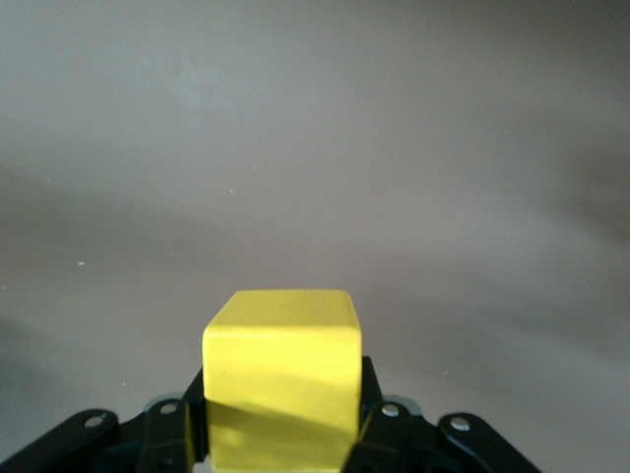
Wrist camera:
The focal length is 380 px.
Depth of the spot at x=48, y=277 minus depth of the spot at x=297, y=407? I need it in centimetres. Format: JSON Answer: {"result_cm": 29.9}
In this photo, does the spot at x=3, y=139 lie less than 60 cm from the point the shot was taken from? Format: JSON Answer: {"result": true}
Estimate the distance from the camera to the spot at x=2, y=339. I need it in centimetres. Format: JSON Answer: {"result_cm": 44.5}
